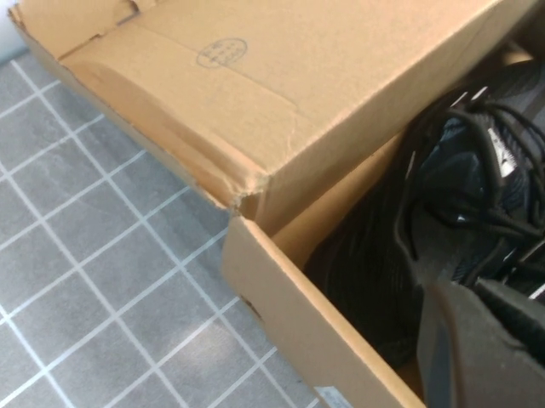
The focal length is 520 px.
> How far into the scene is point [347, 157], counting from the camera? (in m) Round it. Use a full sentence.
Seen from the camera, point [347, 157] lies at a depth of 0.32 metres.
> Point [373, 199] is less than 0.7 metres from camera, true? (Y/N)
Y
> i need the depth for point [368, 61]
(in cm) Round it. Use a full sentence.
The distance between the lens and point [368, 61] is 27 centimetres.
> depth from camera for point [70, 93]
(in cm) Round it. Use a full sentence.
Measured from the camera, point [70, 93] is 38 centimetres away.
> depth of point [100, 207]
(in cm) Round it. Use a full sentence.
Seen from the camera, point [100, 207] lies at a depth of 35 centimetres.
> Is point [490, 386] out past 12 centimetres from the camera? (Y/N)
N
